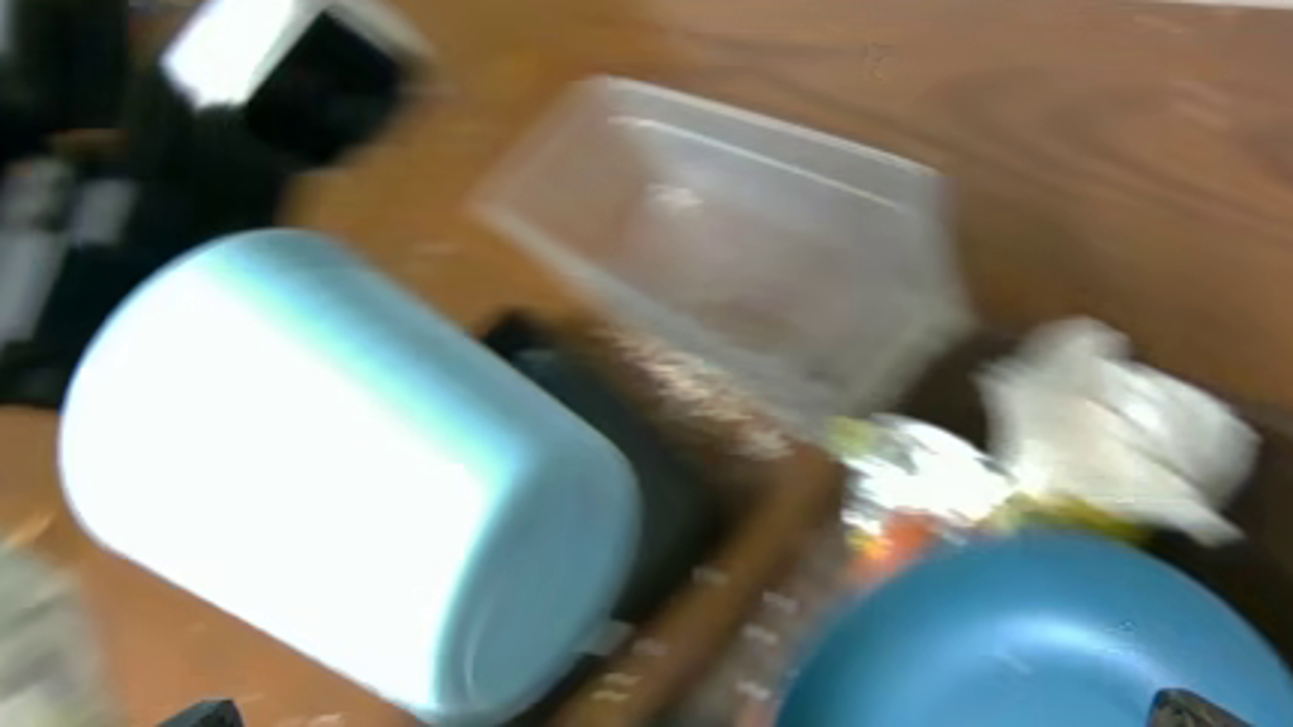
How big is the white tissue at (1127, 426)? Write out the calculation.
True size ≈ 12.6 cm
Opposite edges: (981, 388), (1253, 459)
Size in pixels = √((1253 - 981)² + (459 - 388)²) = 281 px
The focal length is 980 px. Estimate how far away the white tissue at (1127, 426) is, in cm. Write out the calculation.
Depth = focal length · true size / size in pixels = 980 · 12.6 / 281 = 43.9 cm
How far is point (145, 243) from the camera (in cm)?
22.2
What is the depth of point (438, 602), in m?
0.172
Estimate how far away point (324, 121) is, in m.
0.250
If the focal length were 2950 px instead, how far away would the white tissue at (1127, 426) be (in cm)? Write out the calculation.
Depth = focal length · true size / size in pixels = 2950 · 12.6 / 281 = 132.3 cm
